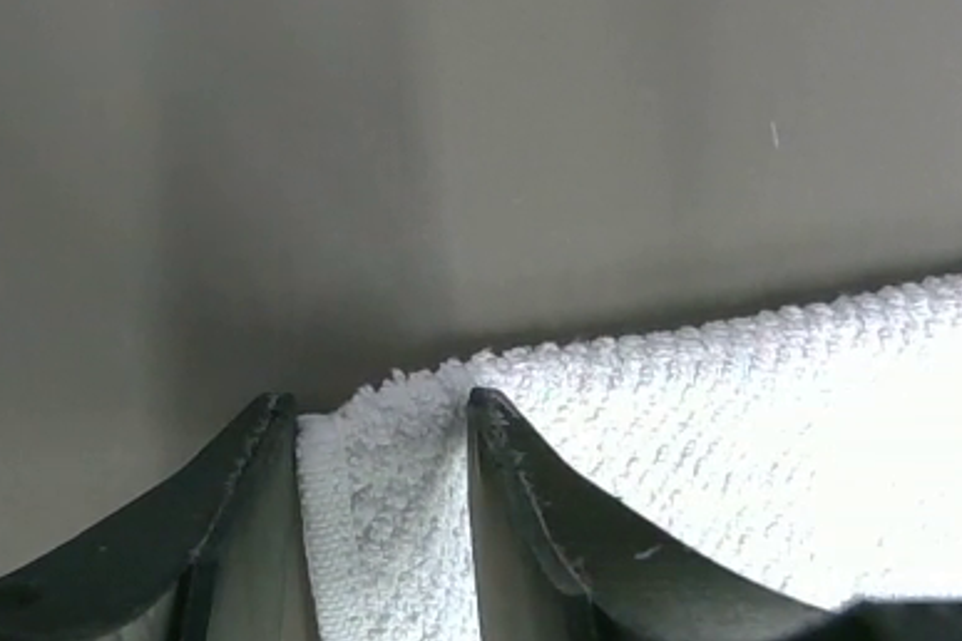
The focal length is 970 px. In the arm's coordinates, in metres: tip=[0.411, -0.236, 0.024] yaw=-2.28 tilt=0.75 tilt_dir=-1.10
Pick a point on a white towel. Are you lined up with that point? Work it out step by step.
White towel: pixel (940, 436)
Going straight down, the gripper lands at: (364, 403)
Gap right in the picture ≈ 0.118 m
Gap up in the picture ≈ -0.018 m
Picture right, in the arm's axes = (cos(yaw), sin(yaw)) = (cos(-2.28), sin(-2.28)) = (-0.651, -0.759)
Picture up, in the arm's axes = (-sin(yaw), cos(yaw)) = (0.759, -0.651)
Move = gap right × picture right + gap up × picture up = 0.118 × (-0.651, -0.759) + (-0.018) × (0.759, -0.651) = (-0.090, -0.078) m
New position = tip + move = (0.411, -0.236) + (-0.090, -0.078) = (0.321, -0.314) m
Distance to move = √((-0.090)² + (-0.078)²) = 0.119 m
Lined up (within 0.02 m)? 0.119 ≥ 0.02, so no
